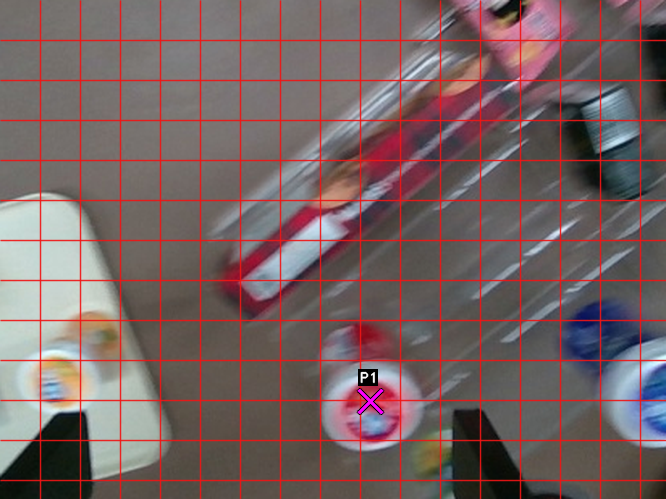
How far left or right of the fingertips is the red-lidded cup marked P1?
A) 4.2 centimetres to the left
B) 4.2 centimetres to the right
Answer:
B
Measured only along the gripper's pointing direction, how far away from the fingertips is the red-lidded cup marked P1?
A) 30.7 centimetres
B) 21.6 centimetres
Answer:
B
